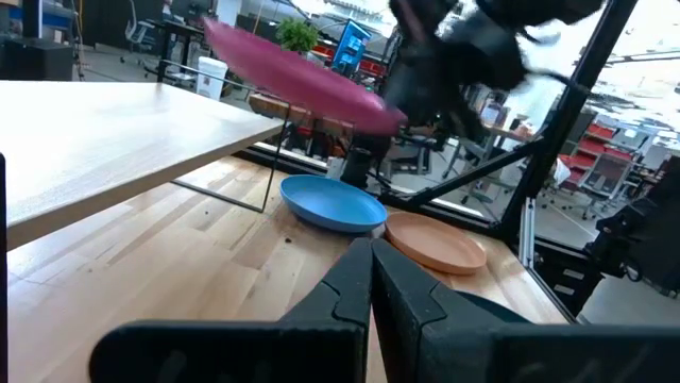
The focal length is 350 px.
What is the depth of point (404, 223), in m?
0.67
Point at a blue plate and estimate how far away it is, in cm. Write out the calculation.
Position in the image: (326, 202)
Edge pixels: (281, 187), (382, 221)
Size in pixels = √((382 − 281)² + (221 − 187)²) = 107 px
Physical size ≈ 18.8 cm
Depth = focal length × physical size ÷ size in pixels = 350 × 18.8 ÷ 107 = 61.5 cm
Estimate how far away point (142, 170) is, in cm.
22.2
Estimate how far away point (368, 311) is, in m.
0.06
